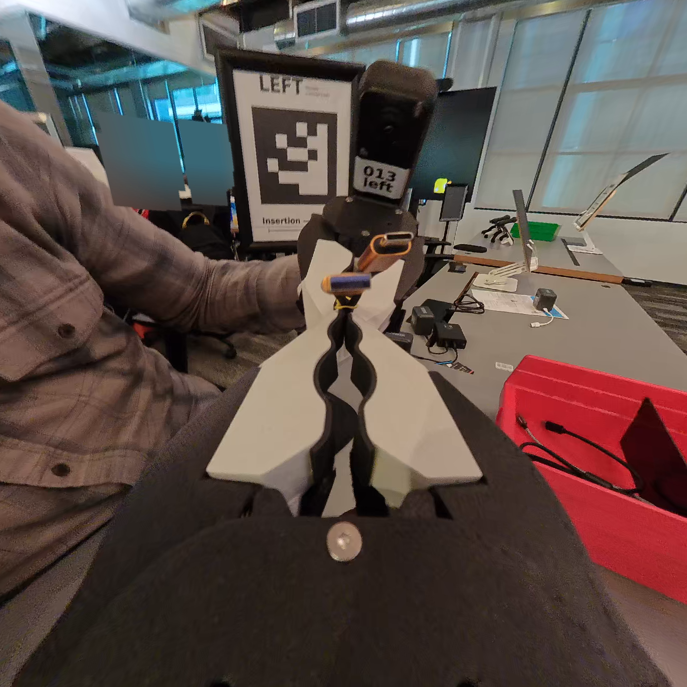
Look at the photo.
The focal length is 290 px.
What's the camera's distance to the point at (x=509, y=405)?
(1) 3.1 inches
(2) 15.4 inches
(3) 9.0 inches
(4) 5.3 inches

2

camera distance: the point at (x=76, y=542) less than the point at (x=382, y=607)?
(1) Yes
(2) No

2

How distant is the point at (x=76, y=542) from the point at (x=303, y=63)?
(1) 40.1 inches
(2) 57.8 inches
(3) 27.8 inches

3

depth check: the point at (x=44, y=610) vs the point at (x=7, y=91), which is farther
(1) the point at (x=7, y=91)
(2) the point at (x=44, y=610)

1

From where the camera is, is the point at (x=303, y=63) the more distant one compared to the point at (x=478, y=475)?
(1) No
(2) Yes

2

